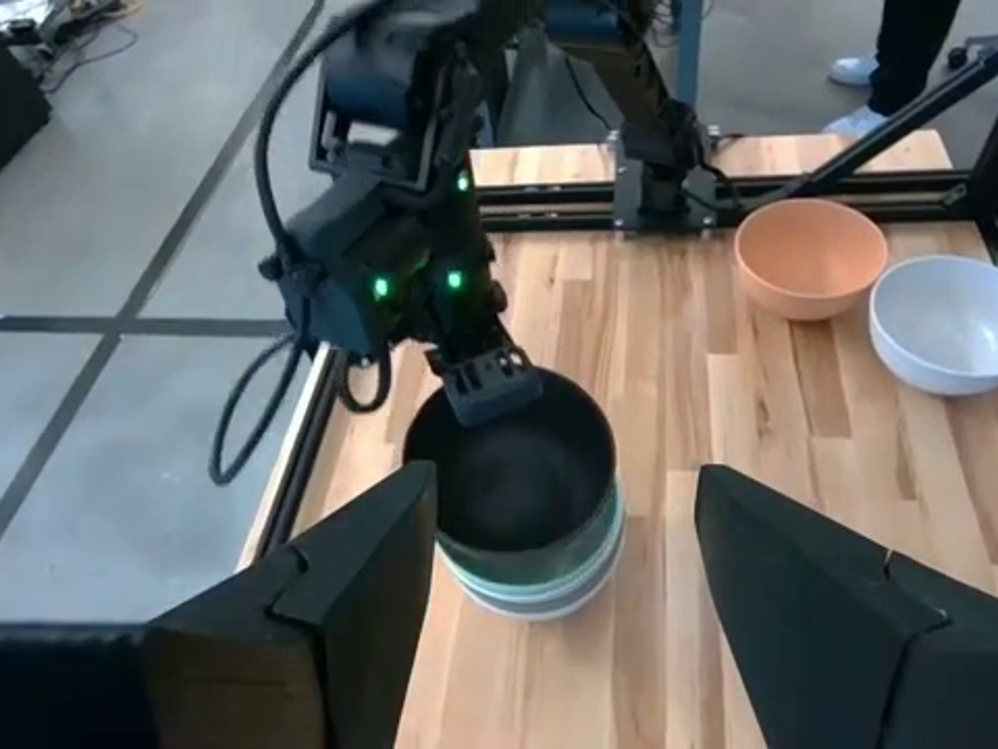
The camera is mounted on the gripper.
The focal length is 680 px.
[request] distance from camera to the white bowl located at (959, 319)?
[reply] 66.0 centimeters
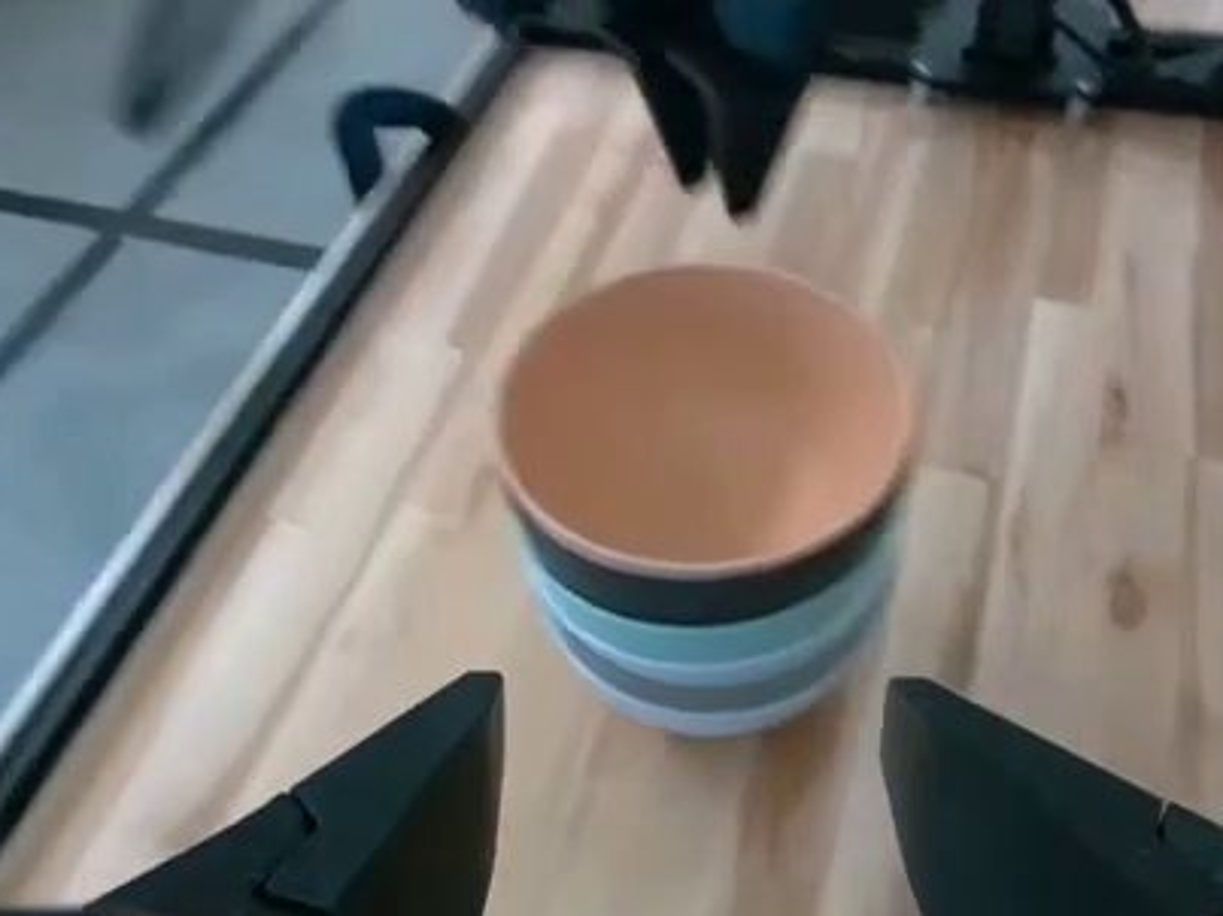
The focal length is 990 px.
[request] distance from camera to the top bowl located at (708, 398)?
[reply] 37.9 centimeters
